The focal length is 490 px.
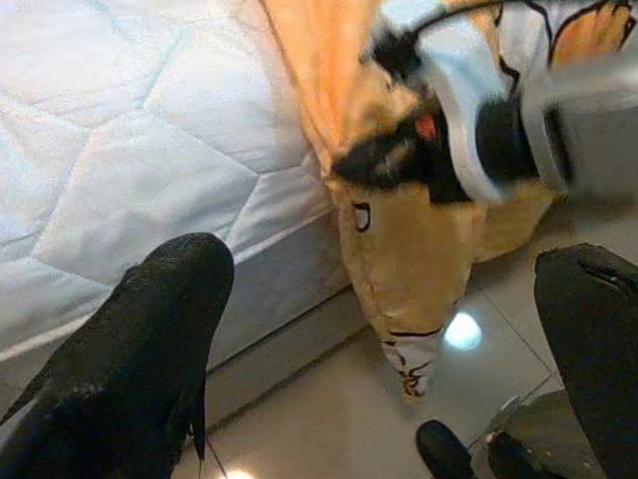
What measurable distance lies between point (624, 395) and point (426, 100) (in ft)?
0.70

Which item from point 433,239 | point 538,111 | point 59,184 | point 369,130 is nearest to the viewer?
point 538,111

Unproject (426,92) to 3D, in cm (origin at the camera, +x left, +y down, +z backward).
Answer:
(-5.5, -7.4, -24.4)

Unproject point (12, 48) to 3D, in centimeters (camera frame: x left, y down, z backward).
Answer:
(21.1, -13.2, -34.4)

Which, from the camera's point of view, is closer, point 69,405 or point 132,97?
point 69,405

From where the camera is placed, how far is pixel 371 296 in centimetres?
48.9

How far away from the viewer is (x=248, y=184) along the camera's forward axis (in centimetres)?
37.1

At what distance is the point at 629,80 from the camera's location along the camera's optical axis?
0.617 feet

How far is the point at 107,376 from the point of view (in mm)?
62

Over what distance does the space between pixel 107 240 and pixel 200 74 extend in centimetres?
13.4

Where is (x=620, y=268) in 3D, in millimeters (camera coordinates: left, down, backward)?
(-51, 5, -80)

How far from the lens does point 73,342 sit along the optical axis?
0.223 feet

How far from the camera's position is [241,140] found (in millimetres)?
361

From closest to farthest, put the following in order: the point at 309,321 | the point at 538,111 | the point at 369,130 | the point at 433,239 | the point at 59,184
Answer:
the point at 538,111
the point at 59,184
the point at 369,130
the point at 433,239
the point at 309,321

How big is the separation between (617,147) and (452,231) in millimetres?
231

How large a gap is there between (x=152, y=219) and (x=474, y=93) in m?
0.23

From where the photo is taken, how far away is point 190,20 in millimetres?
373

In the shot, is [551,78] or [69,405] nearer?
[69,405]

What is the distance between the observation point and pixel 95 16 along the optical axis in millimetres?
366

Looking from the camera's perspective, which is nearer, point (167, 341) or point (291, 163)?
point (167, 341)

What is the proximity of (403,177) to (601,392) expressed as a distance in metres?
0.21

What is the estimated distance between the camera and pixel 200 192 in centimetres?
35.4

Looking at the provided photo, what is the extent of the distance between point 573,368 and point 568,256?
21mm
